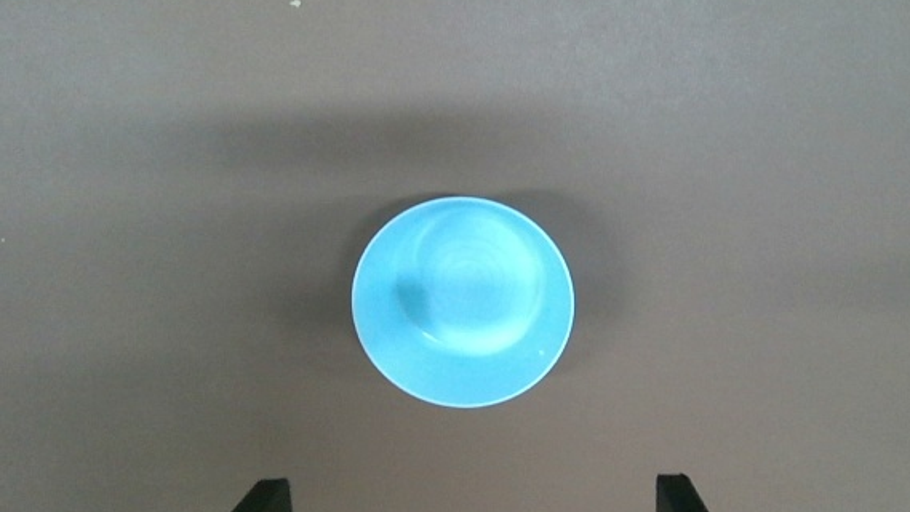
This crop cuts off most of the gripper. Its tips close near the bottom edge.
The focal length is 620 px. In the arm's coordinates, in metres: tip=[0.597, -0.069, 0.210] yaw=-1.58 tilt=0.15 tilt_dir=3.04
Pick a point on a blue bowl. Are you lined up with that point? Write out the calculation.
Blue bowl: pixel (464, 300)
Where the gripper would land: (498, 268)
Gap right in the picture ≈ -0.021 m
Gap up in the picture ≈ -0.020 m
Picture right, in the arm's axes = (cos(yaw), sin(yaw)) = (cos(-1.58), sin(-1.58)) = (-0.009, -1.000)
Picture up, in the arm's axes = (-sin(yaw), cos(yaw)) = (1.000, -0.009)
Move = gap right * picture right + gap up * picture up = -0.021 * (-0.009, -1.000) + (-0.020) * (1.000, -0.009) = (-0.020, 0.021) m
Target = tip + move = (0.597, -0.069) + (-0.020, 0.021) = (0.577, -0.048) m
Distance to move = sqrt((-0.020)^2 + 0.021^2) = 0.029 m
Lined up (within 0.02 m)? 0.029 >= 0.02, so no
